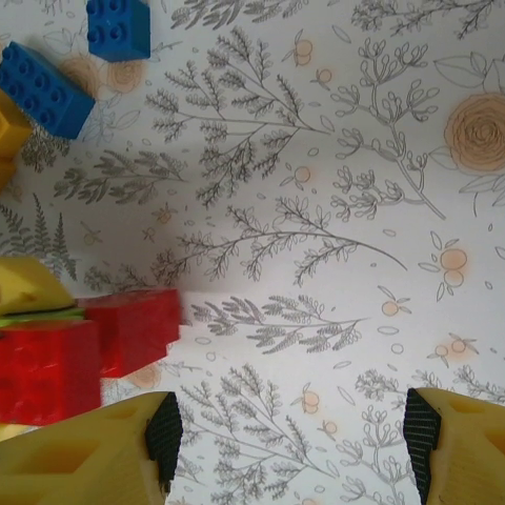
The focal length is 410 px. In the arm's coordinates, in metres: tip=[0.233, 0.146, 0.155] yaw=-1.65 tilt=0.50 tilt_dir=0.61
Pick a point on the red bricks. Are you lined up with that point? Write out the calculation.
Red bricks: pixel (38, 368)
Where the gripper would land: (374, 300)
Error right in the image ≈ -0.091 m
Error up in the image ≈ -0.003 m
Image right, in the arm's axes = (cos(yaw), sin(yaw)) = (cos(-1.65), sin(-1.65)) = (-0.079, -0.997)
Image up, in the arm's axes = (-sin(yaw), cos(yaw)) = (0.997, -0.079)
Move = error right × image right + error up × image up = -0.091 × (-0.079, -0.997) + (-0.003) × (0.997, -0.079) = (0.004, 0.091) m
Goal = tip + move = (0.233, 0.146) + (0.004, 0.091) = (0.237, 0.237) m
Distance to move = √(0.004² + 0.091²) = 0.091 m
Lined up (within 0.02 m)? 0.091 ≥ 0.02, so no
